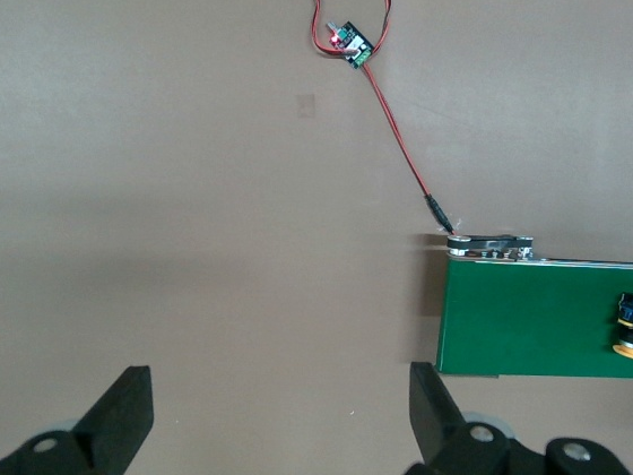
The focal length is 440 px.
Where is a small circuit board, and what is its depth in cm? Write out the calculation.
Position in the image: (346, 36)
Opposite edges: (329, 22), (366, 59)
Size in the image = √((366 - 329)² + (59 - 22)²) = 52 px
Physical size ≈ 6.5 cm
Distance = focal length × physical size / size in the image = 440 × 6.5 / 52 = 55.0 cm
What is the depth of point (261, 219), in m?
0.584
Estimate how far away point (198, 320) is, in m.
0.600
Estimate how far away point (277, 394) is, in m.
0.623
